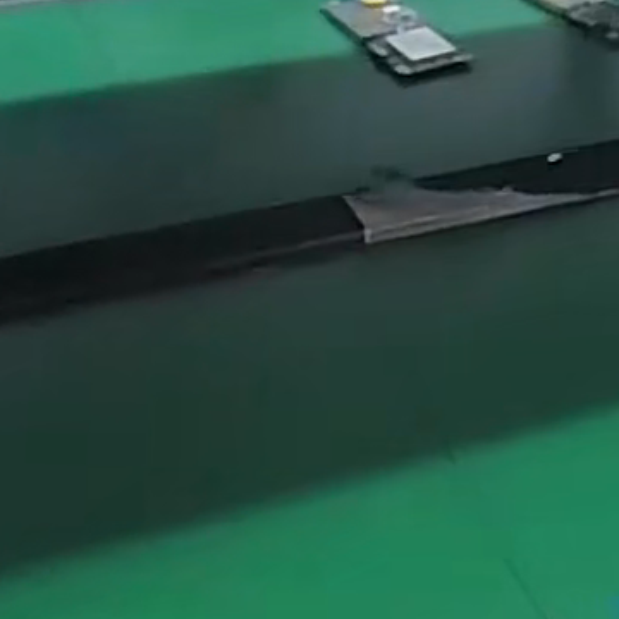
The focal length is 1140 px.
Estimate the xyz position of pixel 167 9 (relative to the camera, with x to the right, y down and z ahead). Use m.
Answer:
(-0.109, -0.229, 0.862)

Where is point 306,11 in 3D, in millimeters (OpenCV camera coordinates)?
(-2, -237, 900)

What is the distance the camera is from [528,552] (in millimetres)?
482

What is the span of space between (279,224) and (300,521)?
22.0 centimetres

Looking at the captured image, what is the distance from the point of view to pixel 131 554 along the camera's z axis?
485 mm

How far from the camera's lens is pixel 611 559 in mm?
483

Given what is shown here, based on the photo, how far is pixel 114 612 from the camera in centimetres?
46.9

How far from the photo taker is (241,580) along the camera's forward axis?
1.582ft

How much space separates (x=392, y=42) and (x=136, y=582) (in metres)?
0.478

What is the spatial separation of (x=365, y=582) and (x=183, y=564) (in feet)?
0.253

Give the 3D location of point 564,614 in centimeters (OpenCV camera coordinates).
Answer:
(10.1, 12.1, 46.4)

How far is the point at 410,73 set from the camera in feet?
2.642

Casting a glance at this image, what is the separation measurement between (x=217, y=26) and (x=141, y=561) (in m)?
0.511

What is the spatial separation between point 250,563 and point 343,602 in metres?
0.043

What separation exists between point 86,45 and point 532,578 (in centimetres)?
53.3

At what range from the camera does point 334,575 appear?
1.579ft

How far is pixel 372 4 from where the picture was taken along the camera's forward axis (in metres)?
0.880

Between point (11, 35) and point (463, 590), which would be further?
point (11, 35)

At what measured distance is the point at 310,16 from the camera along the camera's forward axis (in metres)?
0.902
